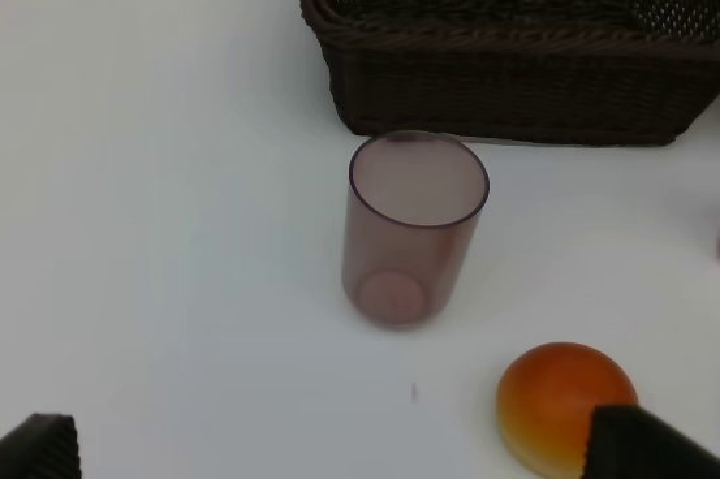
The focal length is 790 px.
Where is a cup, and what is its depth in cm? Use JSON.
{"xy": [414, 228], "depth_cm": 37.8}
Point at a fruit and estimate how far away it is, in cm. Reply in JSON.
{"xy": [564, 408], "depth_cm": 38.2}
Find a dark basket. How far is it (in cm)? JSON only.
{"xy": [512, 42], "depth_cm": 46.3}
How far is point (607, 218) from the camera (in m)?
0.52
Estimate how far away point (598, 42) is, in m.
0.46
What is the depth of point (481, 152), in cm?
55.8
